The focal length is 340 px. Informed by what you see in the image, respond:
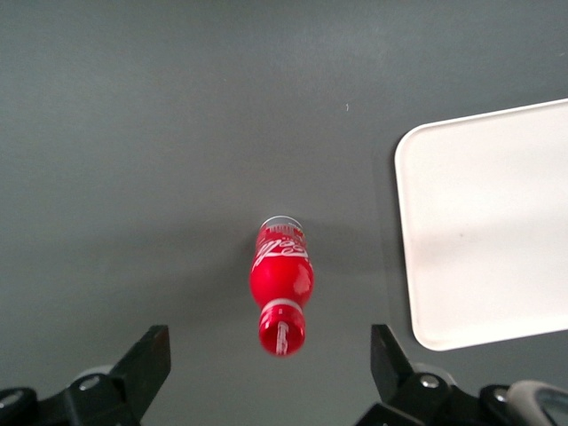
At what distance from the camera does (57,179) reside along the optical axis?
1.163ft

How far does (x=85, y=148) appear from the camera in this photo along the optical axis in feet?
1.14

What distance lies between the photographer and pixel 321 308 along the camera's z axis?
15.62 inches

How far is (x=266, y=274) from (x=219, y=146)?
0.542 feet

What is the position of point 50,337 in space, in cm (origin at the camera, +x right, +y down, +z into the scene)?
(-27.7, 14.5, 39.4)

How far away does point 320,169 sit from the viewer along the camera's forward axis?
361mm

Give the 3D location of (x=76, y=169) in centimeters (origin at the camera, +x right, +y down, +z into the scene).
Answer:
(-22.0, -4.6, 35.3)

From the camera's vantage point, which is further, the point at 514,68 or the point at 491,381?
the point at 491,381

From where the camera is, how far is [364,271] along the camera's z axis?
38.8 centimetres

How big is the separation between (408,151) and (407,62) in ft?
0.29

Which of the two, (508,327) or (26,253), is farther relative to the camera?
(508,327)

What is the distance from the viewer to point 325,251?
381 millimetres

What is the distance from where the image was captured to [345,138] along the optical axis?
355mm

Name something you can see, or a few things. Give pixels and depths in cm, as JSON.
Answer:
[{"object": "tray", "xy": [485, 231], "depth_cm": 38.1}, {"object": "bottle", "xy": [282, 282], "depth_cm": 23.6}]

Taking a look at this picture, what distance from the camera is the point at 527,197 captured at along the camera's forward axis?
0.37m

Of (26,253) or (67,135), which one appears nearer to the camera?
(67,135)

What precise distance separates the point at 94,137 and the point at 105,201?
67 mm

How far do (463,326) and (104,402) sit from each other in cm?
42.0
